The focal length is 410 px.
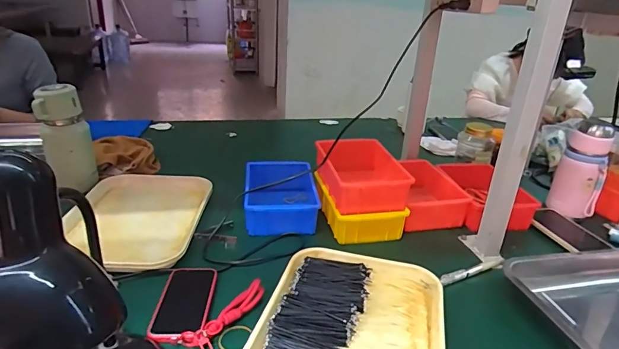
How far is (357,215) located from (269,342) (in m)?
0.27

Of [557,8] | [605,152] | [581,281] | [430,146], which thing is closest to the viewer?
[557,8]

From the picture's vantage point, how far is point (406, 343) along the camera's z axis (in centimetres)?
52.0

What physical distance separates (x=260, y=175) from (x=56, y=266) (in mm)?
626

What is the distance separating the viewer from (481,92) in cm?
153.4

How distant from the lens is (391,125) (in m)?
1.38

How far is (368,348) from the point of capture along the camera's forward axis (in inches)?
20.06

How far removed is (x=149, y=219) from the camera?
28.67 inches

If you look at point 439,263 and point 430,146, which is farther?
point 430,146

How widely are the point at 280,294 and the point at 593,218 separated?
68.3cm

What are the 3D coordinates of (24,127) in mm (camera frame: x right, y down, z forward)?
(-807, -134, 1165)

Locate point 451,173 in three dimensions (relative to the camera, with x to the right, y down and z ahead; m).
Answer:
(0.317, -0.002, 0.917)

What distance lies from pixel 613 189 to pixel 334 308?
0.69 meters

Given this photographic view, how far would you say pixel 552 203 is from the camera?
2.771ft

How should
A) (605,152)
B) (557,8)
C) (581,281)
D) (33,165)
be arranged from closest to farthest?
(33,165), (557,8), (581,281), (605,152)

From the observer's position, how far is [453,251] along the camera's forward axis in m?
0.73

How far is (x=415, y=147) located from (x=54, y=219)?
0.81 meters

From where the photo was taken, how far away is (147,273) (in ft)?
2.02

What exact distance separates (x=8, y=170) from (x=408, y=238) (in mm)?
633

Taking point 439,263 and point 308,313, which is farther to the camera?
point 439,263

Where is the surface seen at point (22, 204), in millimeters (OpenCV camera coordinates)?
(-180, 19, 258)

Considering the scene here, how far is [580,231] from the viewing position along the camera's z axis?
0.83 metres

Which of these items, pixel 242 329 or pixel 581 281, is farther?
pixel 581 281
